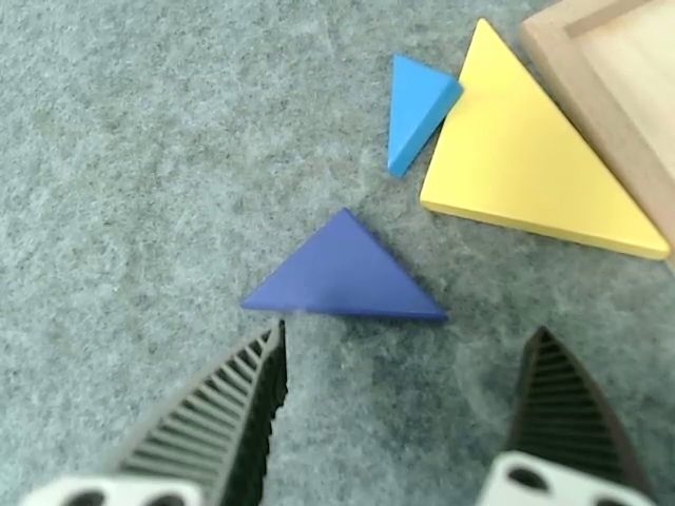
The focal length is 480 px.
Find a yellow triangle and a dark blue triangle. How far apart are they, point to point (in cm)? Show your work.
Yellow triangle: pixel (512, 166), depth ≈ 14.6 cm
Dark blue triangle: pixel (341, 273), depth ≈ 14.8 cm
Difference in the image plane ≈ 6.2 cm
Depth difference = 14.8 − 14.6 = 0.2 cm
Distance = √(difference in the image plane² + depth difference²) = √(6.2² + 0.2²) = 6.2 cm
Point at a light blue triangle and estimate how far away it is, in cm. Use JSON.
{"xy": [425, 94], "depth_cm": 15.7}
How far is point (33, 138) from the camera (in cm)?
23.1
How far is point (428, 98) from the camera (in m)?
0.156
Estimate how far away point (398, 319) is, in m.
0.149
